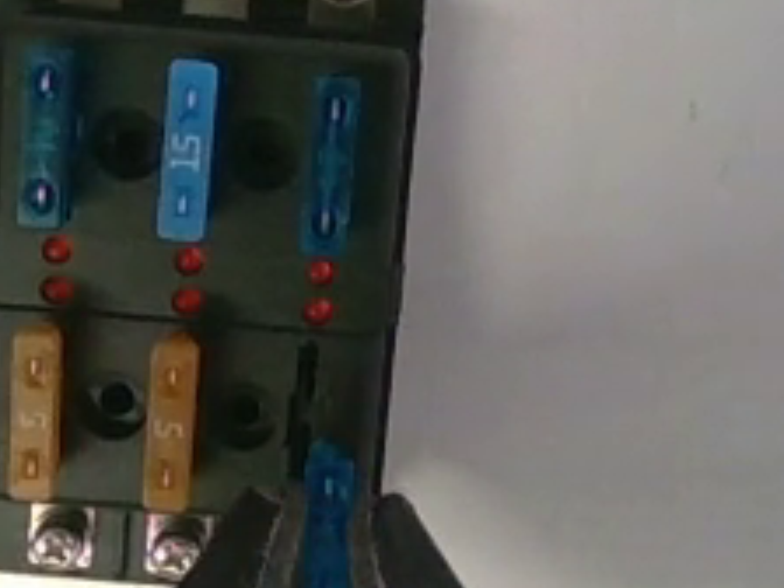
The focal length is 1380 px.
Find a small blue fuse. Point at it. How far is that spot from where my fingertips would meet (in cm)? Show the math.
Where the fingertips would meet: at (297, 522), depth ~ 14.9 cm
Small blue fuse: at (194, 82), depth ~ 14.3 cm
Forward = object depth - fingertip depth = 14.3 - 14.9 = -0.6 cm
Right of the fingertips ~ -1.1 cm
Down from the fingertips ~ -4.6 cm
Total distance = sqrt(forward**2 + right**2 + down**2) = sqrt((-0.6)**2 + (-1.1)**2 + (-4.6)**2) = 4.8 cm
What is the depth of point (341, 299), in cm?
15.5
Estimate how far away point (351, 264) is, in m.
0.155
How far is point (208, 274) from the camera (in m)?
0.154
